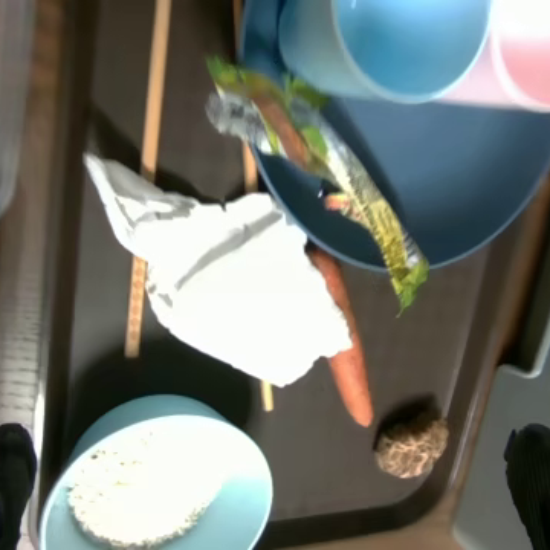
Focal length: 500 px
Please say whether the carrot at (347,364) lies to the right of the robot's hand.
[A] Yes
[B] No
[A]
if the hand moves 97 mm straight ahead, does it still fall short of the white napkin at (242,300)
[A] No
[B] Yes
[B]
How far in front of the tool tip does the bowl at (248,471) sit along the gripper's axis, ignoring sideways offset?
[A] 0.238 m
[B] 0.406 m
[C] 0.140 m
[C]
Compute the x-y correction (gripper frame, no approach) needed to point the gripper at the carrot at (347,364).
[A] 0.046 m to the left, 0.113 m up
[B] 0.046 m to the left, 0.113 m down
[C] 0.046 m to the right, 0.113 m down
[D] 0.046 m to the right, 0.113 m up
[C]
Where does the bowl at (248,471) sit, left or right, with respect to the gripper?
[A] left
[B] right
[A]
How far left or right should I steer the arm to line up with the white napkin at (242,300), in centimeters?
1.7 cm to the left.
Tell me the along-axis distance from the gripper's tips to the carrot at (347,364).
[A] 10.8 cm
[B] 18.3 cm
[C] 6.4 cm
[B]
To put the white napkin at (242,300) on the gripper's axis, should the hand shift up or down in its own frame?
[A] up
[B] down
[B]
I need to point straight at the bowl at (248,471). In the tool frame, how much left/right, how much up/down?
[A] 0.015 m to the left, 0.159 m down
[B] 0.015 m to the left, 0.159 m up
[A]
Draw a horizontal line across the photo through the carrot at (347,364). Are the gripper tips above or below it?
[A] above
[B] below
[B]
